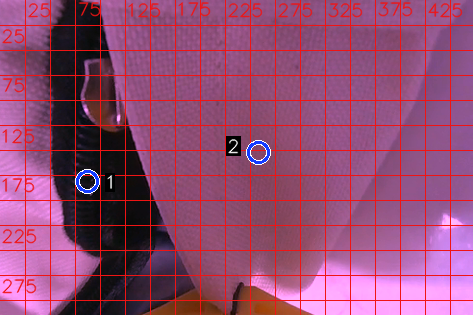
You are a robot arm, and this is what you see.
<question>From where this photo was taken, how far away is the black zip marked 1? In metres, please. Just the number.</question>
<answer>0.077</answer>
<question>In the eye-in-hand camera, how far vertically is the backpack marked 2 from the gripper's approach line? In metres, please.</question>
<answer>up by 0.043</answer>
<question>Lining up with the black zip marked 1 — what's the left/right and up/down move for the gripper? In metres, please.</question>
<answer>left by 0.030, up by 0.036</answer>
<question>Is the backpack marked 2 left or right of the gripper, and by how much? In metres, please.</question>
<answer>right by 0.005</answer>
